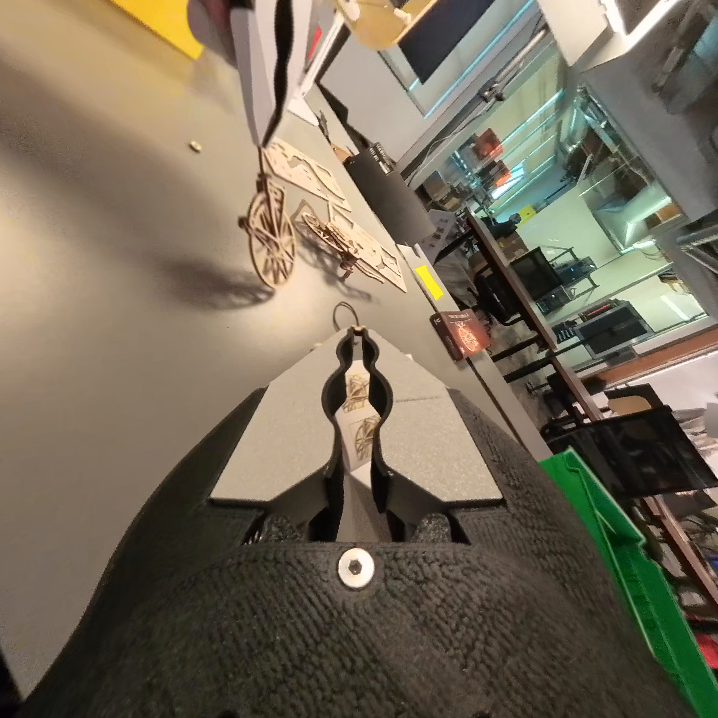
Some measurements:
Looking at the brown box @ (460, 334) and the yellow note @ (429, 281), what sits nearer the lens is the brown box.
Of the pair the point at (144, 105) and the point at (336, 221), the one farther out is the point at (336, 221).
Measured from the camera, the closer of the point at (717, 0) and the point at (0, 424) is the point at (0, 424).
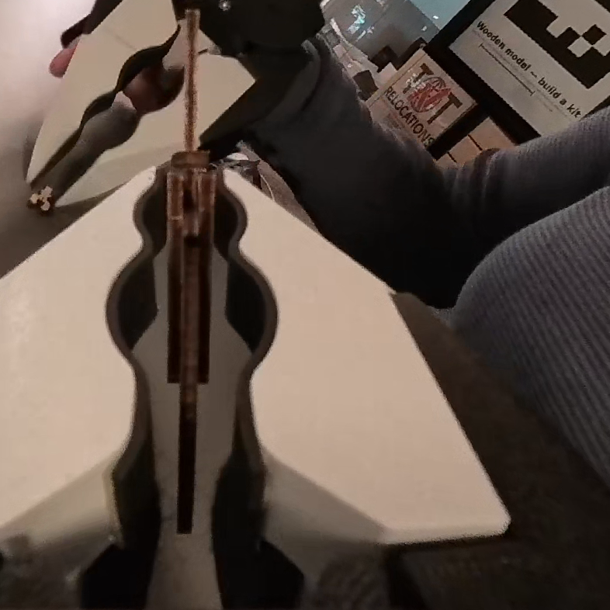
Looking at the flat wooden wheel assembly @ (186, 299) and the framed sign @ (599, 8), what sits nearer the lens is the flat wooden wheel assembly.
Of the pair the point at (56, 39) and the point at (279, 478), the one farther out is the point at (56, 39).
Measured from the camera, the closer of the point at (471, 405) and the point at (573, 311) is the point at (471, 405).
